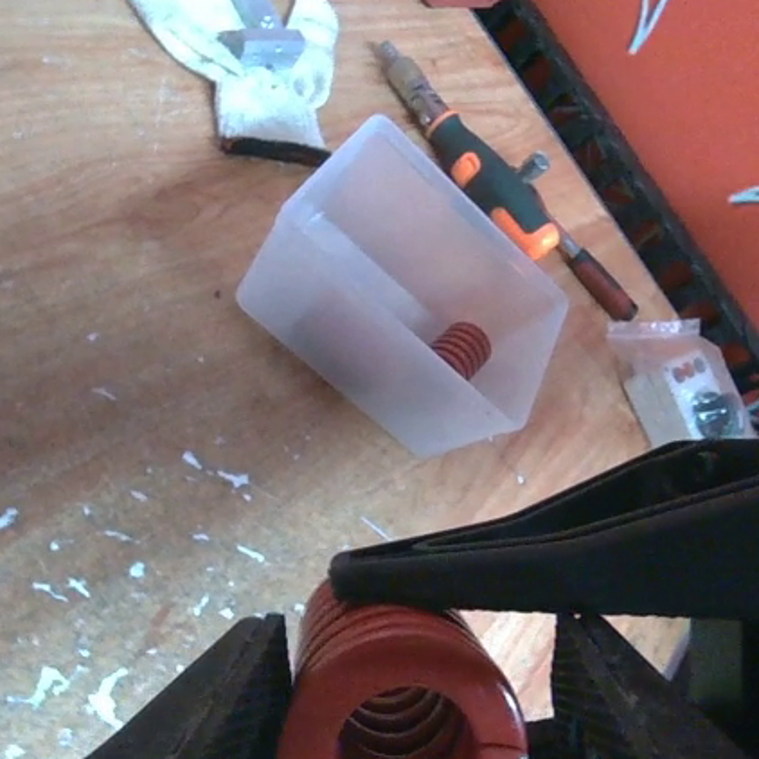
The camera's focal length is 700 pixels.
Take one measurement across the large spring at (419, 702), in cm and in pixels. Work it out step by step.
Physical span ≈ 2.6 cm
Endpoints: (292, 702), (515, 702)
Apparent span = 515 - 292 = 223 px
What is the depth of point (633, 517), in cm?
9.5
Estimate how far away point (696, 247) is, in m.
0.668
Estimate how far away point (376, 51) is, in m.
0.504
